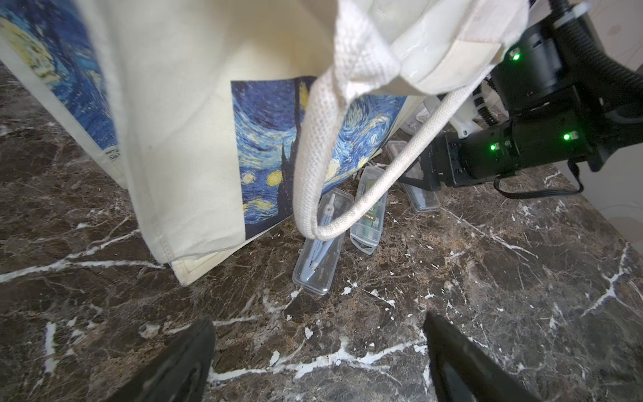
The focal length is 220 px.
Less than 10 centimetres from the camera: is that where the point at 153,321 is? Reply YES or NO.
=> NO.
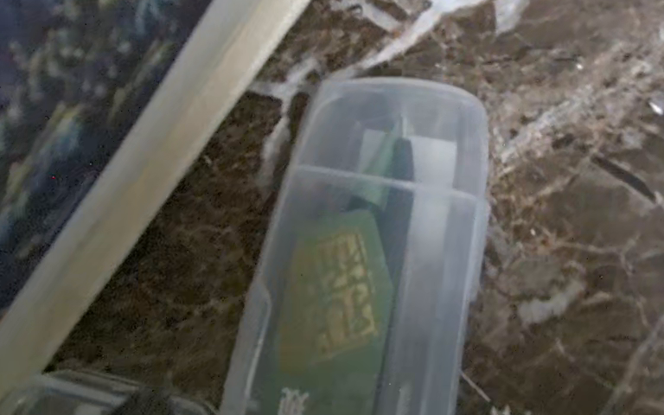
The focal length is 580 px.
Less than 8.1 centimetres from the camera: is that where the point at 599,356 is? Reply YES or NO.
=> NO.
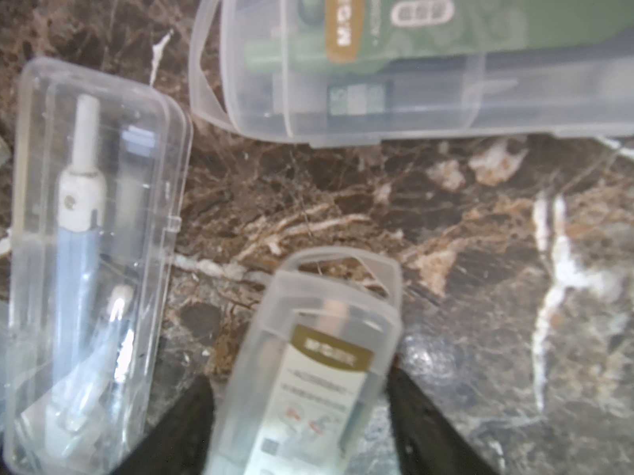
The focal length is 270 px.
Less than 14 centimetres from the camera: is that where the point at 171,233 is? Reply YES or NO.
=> YES.
